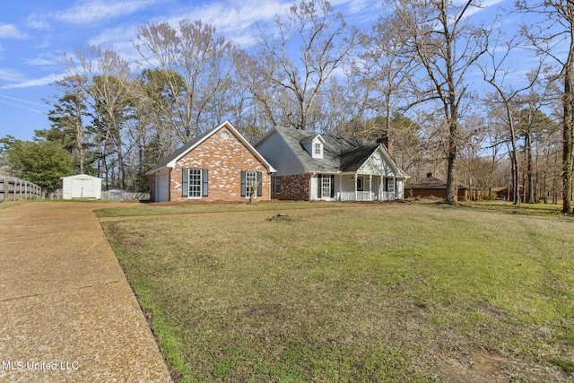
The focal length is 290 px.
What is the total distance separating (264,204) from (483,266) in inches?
483

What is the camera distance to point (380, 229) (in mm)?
7320

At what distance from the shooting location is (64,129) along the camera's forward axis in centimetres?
3319

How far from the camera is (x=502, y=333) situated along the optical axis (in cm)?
255

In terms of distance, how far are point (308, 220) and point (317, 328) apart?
6.31m

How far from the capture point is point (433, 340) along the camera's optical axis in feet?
7.83

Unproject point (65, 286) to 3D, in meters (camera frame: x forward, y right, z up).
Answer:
(3.26, -2.48, -1.07)

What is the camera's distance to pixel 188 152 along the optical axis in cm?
1731

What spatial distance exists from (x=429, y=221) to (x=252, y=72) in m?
23.7

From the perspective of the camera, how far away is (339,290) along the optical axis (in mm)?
3383

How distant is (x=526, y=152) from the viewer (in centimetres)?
3089

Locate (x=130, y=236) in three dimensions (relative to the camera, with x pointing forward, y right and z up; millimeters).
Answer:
(6242, -3366, -964)

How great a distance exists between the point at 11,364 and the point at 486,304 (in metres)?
4.12

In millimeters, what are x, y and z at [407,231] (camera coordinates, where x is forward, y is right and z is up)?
(7062, 2935, -982)

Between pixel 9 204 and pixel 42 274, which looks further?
pixel 9 204

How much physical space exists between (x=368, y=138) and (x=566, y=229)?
2632cm

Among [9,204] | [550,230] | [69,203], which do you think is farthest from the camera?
[69,203]

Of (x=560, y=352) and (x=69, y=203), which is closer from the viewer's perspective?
(x=560, y=352)

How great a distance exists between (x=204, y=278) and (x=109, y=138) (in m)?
37.3

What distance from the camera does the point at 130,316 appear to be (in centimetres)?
260

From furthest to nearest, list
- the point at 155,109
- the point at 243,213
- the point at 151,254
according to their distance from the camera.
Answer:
the point at 155,109
the point at 243,213
the point at 151,254

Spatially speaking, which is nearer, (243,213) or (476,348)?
(476,348)

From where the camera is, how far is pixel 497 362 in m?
2.15
